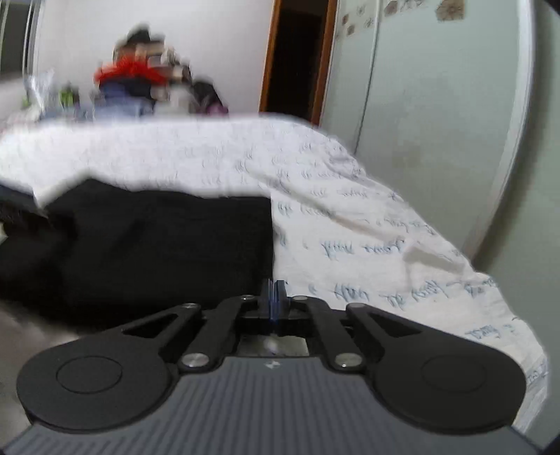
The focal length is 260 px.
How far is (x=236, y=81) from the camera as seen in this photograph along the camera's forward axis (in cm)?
254.2

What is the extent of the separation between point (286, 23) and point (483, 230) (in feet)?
10.342

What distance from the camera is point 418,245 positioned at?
21.1 cm

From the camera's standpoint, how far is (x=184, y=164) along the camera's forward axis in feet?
1.108

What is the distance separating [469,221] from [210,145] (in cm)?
56.8

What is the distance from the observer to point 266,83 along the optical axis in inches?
102.30

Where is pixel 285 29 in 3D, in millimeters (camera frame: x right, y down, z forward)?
(106, -2346, 2473)

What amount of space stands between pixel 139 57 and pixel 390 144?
7.626 ft

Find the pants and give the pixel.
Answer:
(157, 245)

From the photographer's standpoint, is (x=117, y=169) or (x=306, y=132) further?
(x=306, y=132)

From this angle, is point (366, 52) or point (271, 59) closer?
point (366, 52)

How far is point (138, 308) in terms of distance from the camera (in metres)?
0.115

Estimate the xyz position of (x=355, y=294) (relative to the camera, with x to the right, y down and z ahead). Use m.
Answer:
(0.052, 0.045, 0.162)

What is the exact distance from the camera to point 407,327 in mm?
70

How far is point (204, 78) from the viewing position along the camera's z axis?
2.453 m

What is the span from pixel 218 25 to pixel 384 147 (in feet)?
8.159

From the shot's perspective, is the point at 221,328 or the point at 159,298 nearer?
the point at 221,328

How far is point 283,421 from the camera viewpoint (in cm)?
3.8
